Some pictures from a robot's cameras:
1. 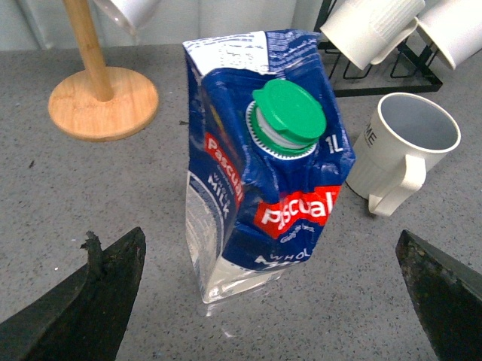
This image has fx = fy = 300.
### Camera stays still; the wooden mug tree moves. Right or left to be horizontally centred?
right

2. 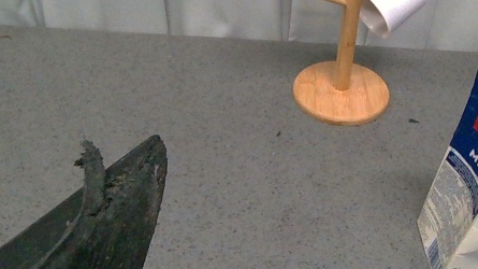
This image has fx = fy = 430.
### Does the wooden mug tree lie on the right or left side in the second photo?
right

